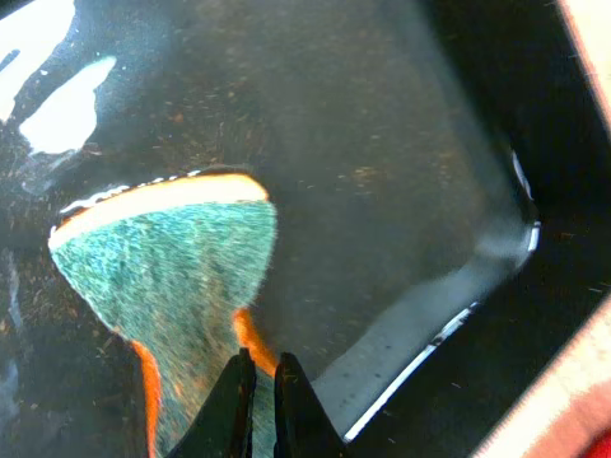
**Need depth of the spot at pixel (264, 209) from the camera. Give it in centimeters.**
Approx. 13.2 centimeters

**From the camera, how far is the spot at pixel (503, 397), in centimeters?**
Approx. 13.8 centimeters

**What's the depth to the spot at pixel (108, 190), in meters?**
Approx. 0.113 meters

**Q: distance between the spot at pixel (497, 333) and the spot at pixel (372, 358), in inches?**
Approx. 1.8 inches

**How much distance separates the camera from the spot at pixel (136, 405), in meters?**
Approx. 0.122 meters

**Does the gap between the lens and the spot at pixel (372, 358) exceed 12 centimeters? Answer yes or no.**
Yes

